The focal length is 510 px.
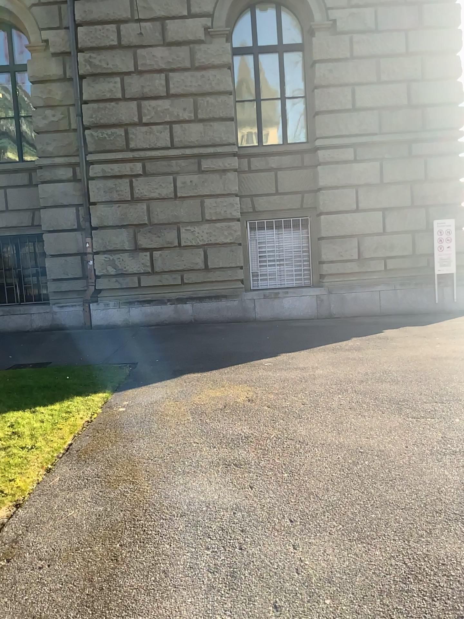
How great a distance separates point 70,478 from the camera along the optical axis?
3.36 m

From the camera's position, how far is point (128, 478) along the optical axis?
3328mm

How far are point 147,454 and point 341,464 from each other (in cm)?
138

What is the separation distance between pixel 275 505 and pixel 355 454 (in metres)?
0.89

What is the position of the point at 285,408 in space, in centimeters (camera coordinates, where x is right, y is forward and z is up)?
(49, 468, -97)

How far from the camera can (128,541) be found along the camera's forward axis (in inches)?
103

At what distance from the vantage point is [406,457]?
3.45m

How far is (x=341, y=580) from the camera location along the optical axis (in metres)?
2.24

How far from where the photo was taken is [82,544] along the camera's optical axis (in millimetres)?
2605

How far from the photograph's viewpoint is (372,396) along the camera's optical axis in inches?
191

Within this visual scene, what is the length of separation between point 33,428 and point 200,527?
7.37 feet

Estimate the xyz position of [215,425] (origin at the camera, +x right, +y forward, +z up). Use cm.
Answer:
(-13, 432, -103)

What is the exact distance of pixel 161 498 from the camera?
3039 millimetres

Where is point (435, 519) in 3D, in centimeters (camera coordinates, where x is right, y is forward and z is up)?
(106, 267, -113)

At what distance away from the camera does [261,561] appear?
7.87ft
